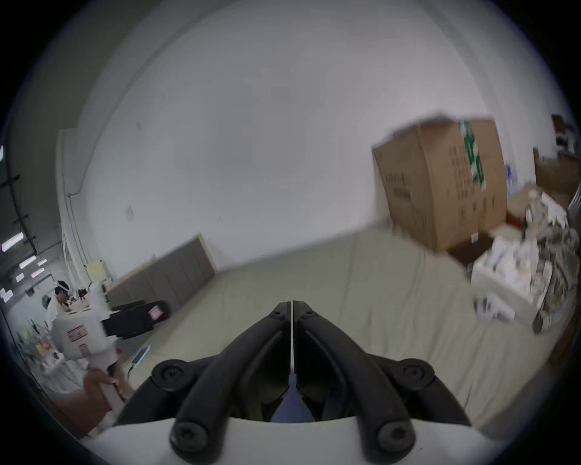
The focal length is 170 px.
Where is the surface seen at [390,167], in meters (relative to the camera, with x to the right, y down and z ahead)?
(0.546, -0.357, 0.790)

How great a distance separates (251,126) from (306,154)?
0.445 metres

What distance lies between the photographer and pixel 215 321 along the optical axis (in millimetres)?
699

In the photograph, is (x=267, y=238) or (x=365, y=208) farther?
(x=267, y=238)

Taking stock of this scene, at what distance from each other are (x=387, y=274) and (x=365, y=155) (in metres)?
0.794

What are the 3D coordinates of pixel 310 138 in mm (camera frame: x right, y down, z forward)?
(133, -624, 1020)

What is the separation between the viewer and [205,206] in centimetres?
132.1

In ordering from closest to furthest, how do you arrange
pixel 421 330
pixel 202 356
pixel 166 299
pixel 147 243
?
1. pixel 421 330
2. pixel 202 356
3. pixel 166 299
4. pixel 147 243

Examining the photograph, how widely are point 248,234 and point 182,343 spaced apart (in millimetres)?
910

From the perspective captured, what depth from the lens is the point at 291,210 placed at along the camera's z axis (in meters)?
1.201

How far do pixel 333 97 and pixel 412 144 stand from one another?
2.367 feet

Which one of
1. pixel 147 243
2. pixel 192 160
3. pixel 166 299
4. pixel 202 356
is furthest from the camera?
pixel 147 243

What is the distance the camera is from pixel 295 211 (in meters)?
1.198

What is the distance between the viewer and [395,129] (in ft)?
2.887

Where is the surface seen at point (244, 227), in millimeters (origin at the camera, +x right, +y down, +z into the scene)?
(-363, -44, 1312)

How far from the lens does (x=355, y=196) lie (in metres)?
1.093

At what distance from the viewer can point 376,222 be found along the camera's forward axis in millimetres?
1106

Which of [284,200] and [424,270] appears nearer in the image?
[424,270]

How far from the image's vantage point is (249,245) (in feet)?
4.432

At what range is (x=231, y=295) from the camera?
3.002 ft

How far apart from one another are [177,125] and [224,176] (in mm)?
750

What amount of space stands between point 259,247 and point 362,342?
3.523 ft
